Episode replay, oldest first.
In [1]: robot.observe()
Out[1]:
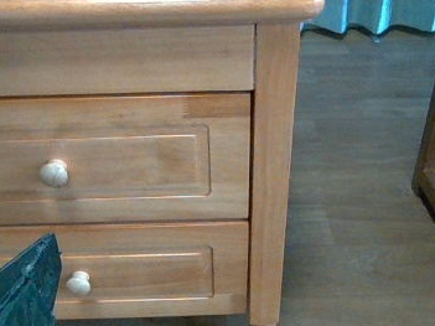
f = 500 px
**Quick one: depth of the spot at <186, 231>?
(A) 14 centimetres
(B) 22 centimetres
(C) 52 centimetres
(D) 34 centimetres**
(C)

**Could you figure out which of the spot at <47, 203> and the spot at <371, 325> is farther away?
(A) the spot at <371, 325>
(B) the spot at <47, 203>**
(A)

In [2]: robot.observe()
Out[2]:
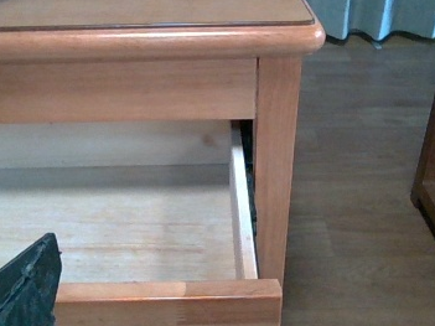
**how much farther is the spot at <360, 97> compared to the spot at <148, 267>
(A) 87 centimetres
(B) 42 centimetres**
(A)

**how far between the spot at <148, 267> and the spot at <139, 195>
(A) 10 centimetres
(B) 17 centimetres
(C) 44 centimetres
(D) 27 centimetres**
(A)

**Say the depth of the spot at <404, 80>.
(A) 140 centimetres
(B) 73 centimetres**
(A)

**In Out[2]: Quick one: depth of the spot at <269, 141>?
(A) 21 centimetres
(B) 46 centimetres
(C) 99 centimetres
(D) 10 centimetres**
(B)

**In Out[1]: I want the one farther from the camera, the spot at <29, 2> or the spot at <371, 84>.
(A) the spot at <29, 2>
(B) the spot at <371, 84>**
(B)

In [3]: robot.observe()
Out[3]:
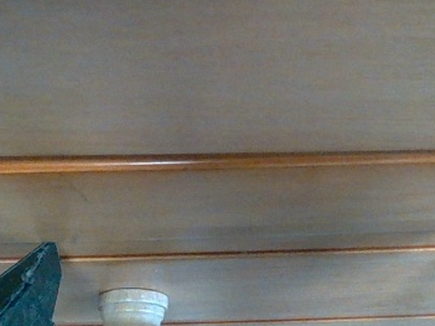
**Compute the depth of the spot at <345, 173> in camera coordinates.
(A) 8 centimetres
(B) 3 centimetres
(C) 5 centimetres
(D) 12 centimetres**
(A)

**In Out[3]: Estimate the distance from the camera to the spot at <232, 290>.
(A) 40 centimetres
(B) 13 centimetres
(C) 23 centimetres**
(B)

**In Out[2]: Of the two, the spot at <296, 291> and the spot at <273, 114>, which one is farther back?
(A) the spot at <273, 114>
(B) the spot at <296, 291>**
(B)

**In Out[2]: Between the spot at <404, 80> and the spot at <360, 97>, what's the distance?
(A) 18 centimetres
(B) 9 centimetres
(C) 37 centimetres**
(A)

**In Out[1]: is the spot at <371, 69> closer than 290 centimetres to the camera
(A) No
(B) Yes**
(B)

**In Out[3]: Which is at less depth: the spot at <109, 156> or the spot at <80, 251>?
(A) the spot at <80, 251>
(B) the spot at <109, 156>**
(B)

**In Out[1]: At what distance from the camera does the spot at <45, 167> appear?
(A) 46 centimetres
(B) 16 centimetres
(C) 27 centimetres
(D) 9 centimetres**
(A)

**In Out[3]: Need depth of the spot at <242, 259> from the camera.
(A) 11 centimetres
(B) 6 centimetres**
(A)

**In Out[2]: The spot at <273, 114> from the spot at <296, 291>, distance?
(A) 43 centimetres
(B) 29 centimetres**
(A)

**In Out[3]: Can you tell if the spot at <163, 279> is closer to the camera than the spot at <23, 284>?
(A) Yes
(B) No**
(B)

